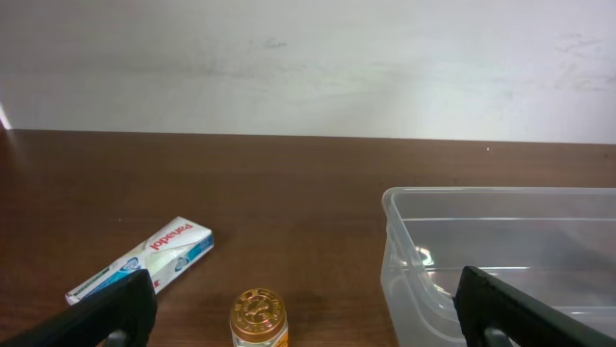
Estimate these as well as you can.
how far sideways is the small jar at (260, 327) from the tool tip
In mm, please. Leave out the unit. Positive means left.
+33
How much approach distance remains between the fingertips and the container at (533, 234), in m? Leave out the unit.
0.185
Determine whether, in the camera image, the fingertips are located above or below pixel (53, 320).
above
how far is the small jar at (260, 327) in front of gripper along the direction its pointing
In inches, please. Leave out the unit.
3.0
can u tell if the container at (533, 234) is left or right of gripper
right
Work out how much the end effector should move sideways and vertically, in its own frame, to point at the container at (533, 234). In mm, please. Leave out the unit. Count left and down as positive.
(-227, +121)
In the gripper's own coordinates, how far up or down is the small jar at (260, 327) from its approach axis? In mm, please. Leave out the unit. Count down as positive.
+117
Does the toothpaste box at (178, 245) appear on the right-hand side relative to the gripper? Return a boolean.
false
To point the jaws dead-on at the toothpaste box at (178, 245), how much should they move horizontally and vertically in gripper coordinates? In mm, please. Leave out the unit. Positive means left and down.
(+131, +129)
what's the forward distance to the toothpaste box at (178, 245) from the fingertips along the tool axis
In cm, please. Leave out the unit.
17.7
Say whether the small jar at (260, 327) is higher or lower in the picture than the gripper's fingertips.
lower
